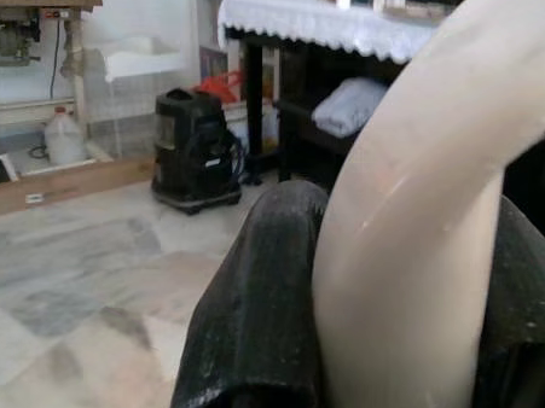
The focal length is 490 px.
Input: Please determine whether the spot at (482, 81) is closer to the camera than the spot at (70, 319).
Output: Yes
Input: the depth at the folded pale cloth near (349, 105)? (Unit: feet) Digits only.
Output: 4
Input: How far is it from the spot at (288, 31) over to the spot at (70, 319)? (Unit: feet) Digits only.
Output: 3
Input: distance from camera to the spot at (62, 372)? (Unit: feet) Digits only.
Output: 4
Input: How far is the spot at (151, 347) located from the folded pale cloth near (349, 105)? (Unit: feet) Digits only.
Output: 3
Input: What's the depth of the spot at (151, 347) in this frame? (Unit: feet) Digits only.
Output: 4
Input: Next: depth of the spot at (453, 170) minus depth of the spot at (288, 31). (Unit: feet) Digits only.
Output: -5
